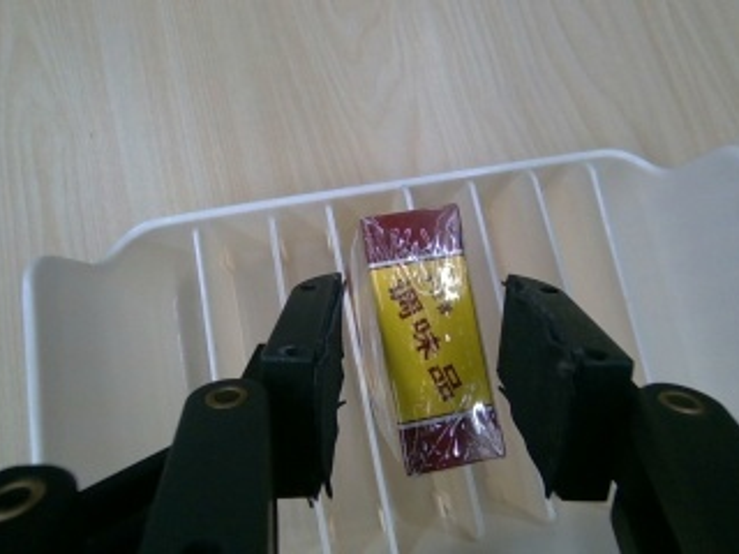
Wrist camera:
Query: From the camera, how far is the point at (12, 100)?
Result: Along the camera's viewing axis, the point at (12, 100) is 24.9 centimeters out.
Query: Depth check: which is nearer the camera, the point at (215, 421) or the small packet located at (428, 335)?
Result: Of the point at (215, 421) and the small packet located at (428, 335), the shallower in depth is the point at (215, 421).
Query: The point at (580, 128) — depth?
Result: The depth of the point at (580, 128) is 26.7 centimeters.
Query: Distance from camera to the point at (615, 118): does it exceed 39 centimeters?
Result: no
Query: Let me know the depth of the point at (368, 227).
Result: Seen from the camera, the point at (368, 227) lies at a depth of 9.8 centimeters.
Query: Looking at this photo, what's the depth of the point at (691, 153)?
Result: Relative to the camera, the point at (691, 153) sits at a depth of 27.0 centimeters.
